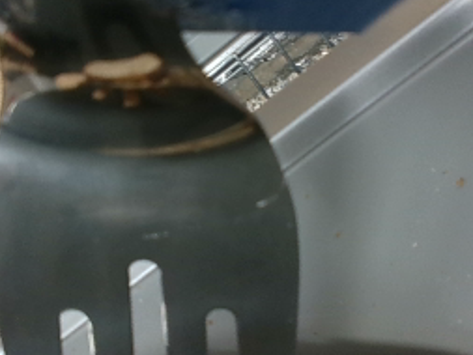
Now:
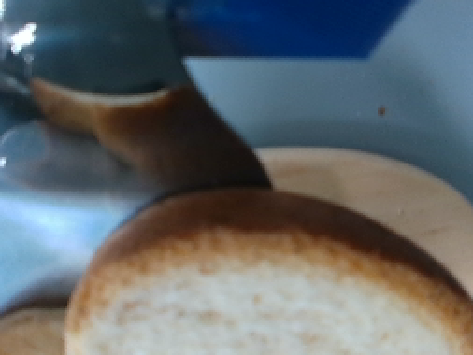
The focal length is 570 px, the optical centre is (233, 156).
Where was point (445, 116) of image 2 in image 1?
out of view
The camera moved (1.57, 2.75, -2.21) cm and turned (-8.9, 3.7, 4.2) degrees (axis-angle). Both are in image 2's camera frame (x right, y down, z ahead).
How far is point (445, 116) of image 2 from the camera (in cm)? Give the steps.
Same point in image 1: out of view, so can't triangulate
Estimated depth: about 18.8 cm
